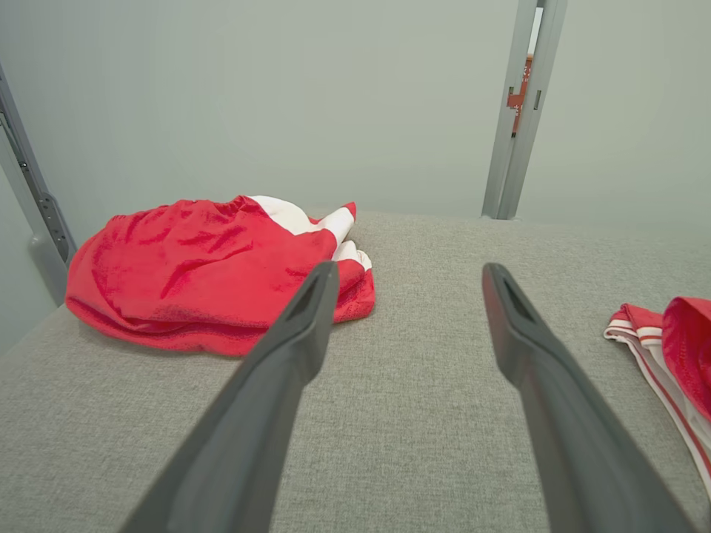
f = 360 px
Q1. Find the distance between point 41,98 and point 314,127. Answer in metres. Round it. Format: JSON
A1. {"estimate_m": 0.54}

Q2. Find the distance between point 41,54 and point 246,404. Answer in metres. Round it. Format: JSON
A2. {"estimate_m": 0.95}

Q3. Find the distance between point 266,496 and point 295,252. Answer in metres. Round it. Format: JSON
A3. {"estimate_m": 0.24}

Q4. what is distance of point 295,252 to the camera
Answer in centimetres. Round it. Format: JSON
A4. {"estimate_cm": 30}

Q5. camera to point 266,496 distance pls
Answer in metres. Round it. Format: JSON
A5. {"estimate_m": 0.07}

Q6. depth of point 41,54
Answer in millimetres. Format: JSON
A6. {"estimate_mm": 697}

